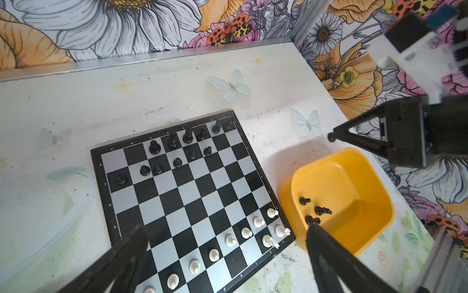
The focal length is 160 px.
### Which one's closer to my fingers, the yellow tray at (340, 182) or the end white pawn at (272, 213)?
end white pawn

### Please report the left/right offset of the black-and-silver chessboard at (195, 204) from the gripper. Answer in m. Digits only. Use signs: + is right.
-0.055

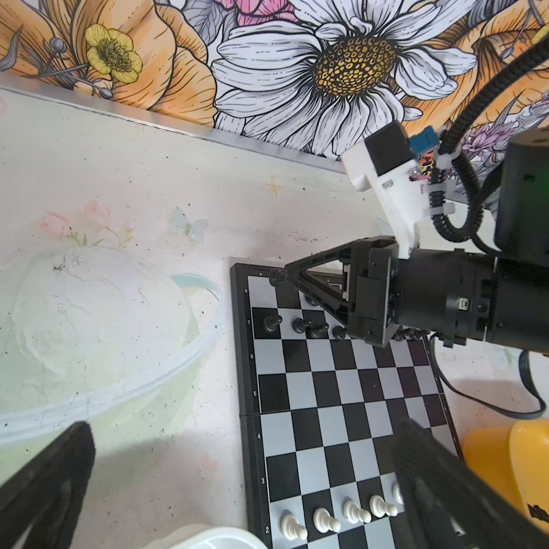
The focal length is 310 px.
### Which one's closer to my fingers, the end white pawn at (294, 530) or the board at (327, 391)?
end white pawn

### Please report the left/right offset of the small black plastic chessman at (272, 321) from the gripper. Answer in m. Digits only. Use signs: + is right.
0.032

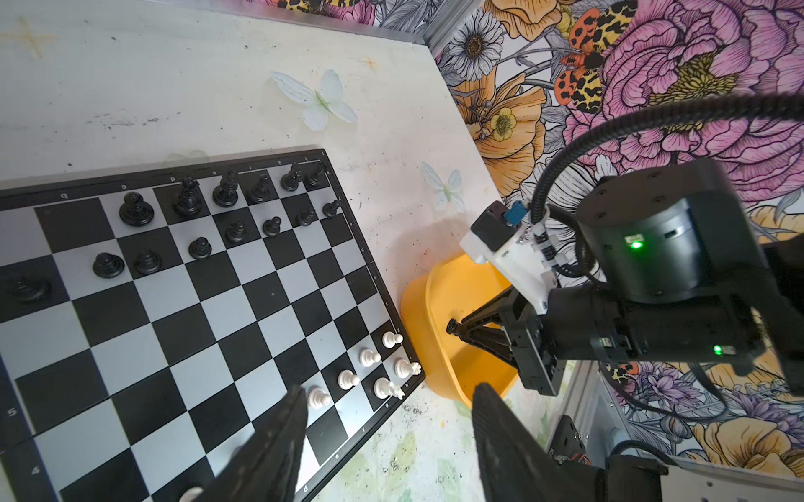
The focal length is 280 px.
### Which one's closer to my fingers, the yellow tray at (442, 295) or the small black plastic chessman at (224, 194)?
small black plastic chessman

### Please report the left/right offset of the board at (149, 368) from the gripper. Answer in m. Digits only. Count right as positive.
-0.169

